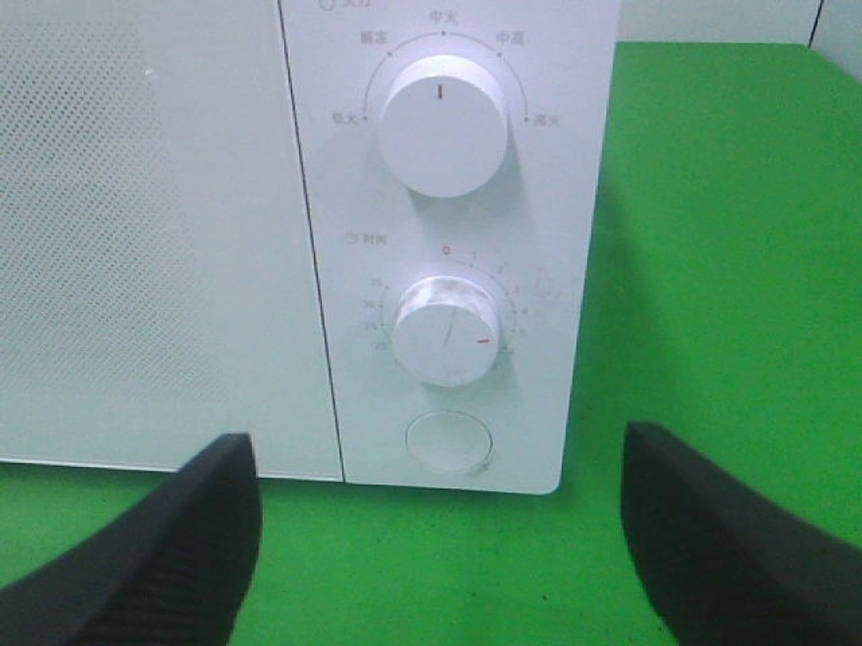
From where the picture was taken, the small round white button at (450, 442) is about 271 millimeters away.
The small round white button at (450, 442) is approximately 35 millimeters in width.
